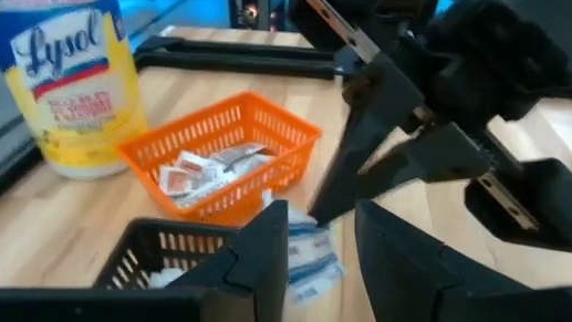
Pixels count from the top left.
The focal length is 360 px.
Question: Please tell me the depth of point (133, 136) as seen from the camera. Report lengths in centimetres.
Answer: 37.0cm.

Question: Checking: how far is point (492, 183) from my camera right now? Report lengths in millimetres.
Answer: 179mm.

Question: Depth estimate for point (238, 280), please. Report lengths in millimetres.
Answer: 61mm.

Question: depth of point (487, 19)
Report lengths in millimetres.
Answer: 132mm.

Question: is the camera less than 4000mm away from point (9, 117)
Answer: Yes.

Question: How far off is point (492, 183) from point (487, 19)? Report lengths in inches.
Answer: 3.3in.

